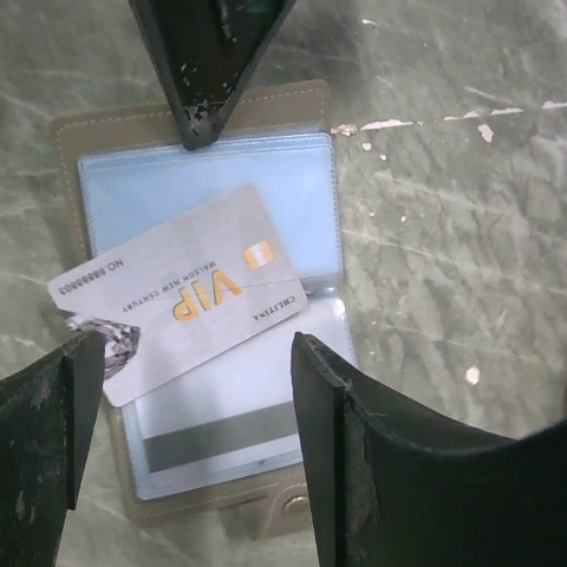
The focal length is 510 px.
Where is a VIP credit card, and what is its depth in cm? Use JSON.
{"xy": [190, 288], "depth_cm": 19.4}
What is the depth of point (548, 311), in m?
0.235
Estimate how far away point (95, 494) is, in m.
0.198
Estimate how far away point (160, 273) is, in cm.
19.1
